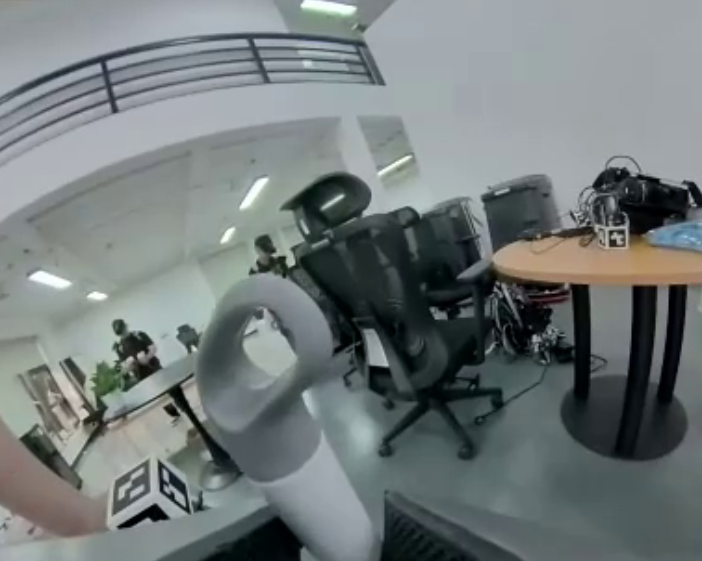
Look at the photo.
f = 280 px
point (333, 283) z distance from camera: 117.8 centimetres.
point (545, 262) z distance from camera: 78.9 centimetres.
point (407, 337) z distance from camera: 108.8 centimetres.
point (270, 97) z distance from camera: 297.2 centimetres.
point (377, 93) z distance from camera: 392.3 centimetres.
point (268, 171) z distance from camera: 466.8 centimetres.
